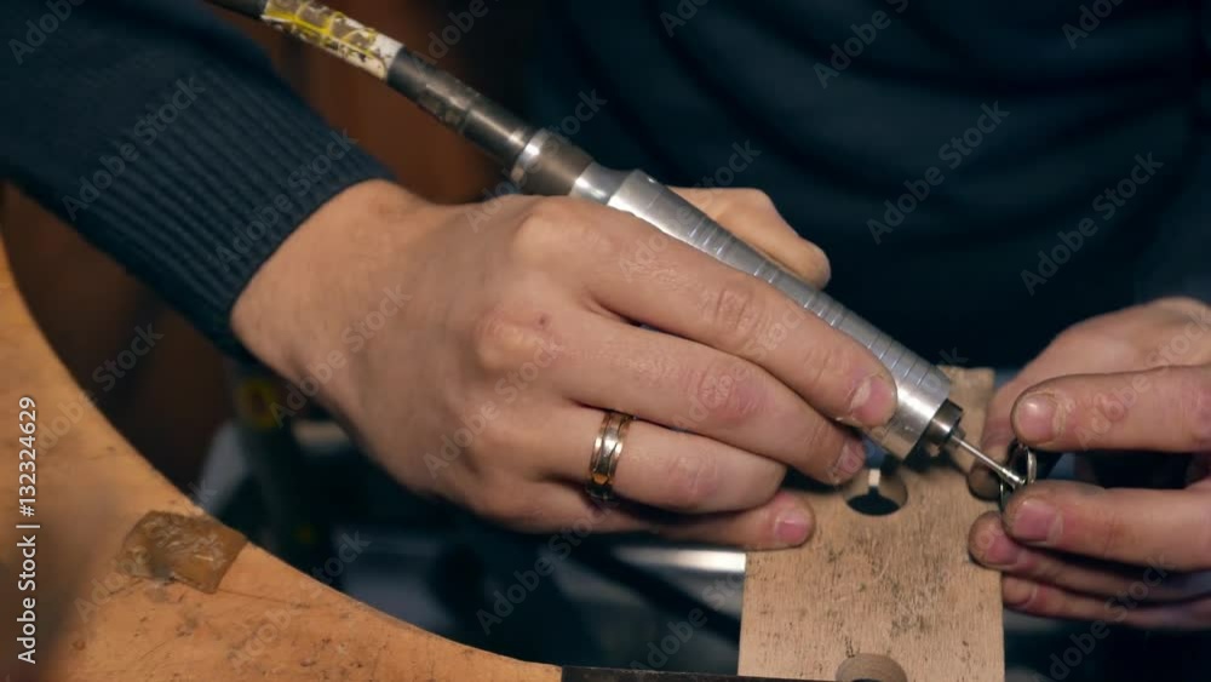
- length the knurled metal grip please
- I'd guess 10 cm.
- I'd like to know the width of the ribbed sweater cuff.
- 7 cm or so.
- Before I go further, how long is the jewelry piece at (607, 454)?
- 2 cm or so.
